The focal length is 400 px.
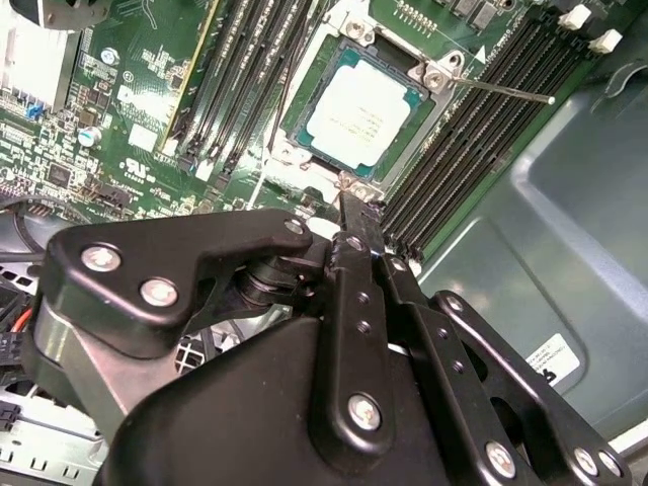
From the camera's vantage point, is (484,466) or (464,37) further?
(464,37)

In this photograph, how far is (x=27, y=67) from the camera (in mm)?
189

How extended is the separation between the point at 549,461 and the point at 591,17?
186 mm

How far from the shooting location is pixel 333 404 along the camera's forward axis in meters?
0.061

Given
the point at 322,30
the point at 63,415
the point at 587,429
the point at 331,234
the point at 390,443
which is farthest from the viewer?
the point at 63,415

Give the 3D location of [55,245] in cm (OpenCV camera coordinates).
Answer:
(-4.4, 0.1, 6.5)

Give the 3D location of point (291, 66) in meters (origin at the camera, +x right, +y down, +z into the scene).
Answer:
(-0.015, -0.086, 0.197)

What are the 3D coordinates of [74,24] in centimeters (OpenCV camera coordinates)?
(-9.3, -8.1, 14.8)

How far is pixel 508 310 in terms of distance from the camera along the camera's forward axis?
0.608 feet

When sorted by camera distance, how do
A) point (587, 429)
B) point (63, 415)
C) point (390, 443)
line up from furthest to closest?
point (63, 415) > point (587, 429) > point (390, 443)

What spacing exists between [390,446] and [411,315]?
0.042 metres

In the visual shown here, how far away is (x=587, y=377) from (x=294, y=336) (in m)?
0.119

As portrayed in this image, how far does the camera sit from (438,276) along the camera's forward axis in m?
0.248

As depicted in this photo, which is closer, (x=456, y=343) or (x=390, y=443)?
(x=390, y=443)

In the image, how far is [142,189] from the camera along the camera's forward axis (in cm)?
23.4

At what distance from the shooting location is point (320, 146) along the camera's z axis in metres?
0.213

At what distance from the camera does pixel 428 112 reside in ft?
0.691

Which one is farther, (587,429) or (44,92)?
(44,92)

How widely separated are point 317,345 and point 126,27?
188 millimetres

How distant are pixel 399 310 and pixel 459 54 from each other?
0.148 metres

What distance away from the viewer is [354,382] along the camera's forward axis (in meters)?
0.067

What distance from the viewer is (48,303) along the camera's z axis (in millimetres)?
67
